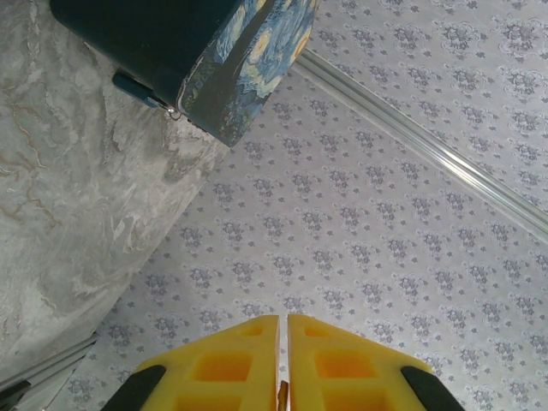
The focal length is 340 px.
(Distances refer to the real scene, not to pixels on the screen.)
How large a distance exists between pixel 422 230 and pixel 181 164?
57.1cm

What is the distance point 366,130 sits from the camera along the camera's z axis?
793 mm

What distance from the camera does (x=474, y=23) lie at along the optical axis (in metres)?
0.503

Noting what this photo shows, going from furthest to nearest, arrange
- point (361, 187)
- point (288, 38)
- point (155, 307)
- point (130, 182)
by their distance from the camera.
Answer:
1. point (361, 187)
2. point (155, 307)
3. point (130, 182)
4. point (288, 38)

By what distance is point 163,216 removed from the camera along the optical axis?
0.539m

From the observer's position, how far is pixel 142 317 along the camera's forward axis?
26.01 inches

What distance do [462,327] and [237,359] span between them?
0.831 meters

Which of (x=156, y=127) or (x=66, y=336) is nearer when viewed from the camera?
(x=156, y=127)

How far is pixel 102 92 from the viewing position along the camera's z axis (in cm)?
22.2

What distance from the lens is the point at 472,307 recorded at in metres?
0.756

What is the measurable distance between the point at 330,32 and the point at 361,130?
0.747 feet

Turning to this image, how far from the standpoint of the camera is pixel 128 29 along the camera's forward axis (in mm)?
147

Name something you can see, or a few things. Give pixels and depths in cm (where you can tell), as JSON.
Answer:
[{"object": "desk", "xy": [77, 214], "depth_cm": 28.9}, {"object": "key", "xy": [282, 396]}, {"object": "painted box", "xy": [248, 64], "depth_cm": 20.5}]

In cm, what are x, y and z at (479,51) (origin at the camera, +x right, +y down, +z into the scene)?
(32.6, -24.9, 53.6)

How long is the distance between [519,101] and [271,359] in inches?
27.13

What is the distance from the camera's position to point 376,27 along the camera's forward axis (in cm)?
61.0

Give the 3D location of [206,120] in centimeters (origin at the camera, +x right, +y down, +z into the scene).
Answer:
(-4.2, -5.1, 19.9)

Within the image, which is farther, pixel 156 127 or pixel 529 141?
pixel 529 141
